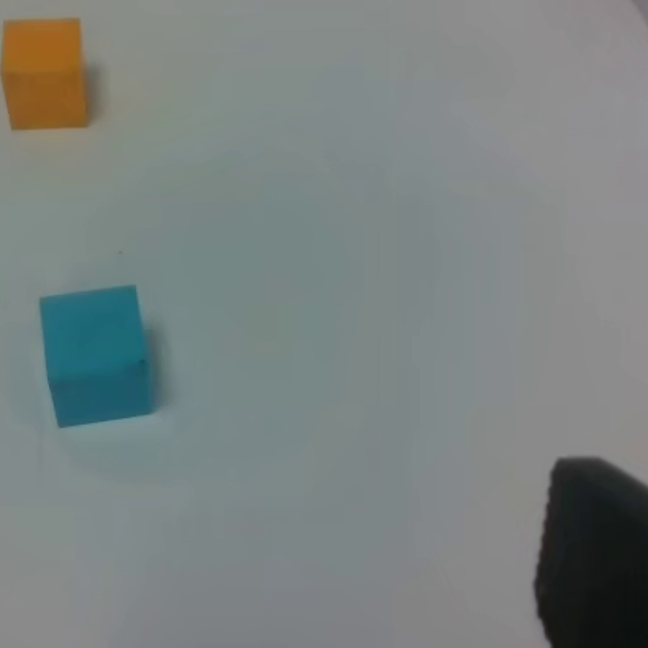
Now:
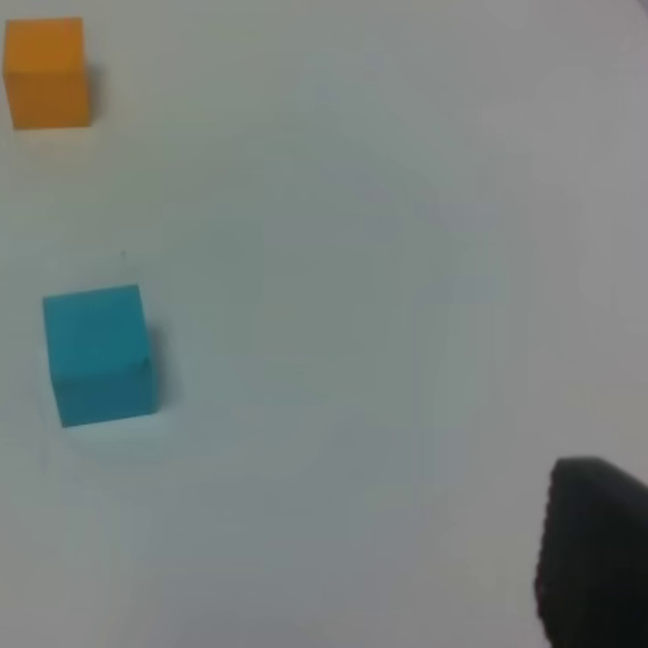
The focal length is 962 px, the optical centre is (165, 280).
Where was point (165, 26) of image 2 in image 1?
[163, 26]
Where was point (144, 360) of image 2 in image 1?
[141, 361]
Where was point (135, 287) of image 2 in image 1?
[132, 288]
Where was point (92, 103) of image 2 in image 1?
[90, 103]
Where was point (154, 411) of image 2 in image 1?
[151, 411]
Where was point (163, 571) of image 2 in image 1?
[159, 571]
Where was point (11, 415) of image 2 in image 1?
[8, 416]
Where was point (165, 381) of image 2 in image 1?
[162, 381]
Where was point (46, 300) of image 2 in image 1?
[43, 301]
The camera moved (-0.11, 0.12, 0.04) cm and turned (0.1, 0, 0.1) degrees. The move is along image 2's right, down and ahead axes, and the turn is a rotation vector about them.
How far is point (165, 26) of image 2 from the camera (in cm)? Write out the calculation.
Same point in image 1: (163, 26)
Lens distortion: small
Corrected for the turn = (163, 26) rotated by (-0.1, 0, -0.1) degrees = (163, 28)
Parallax in x = 163 - 165 = -2 px, too small to triangulate
Depth by eye ~ 55.9 cm
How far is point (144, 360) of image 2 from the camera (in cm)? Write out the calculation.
Same point in image 1: (141, 361)
Lens distortion: small
Corrected for the turn = (141, 361) rotated by (-0.1, 0, -0.1) degrees = (141, 363)
Parallax in x = 141 - 144 = -3 px, too small to triangulate
Depth by eye ~ 35.9 cm
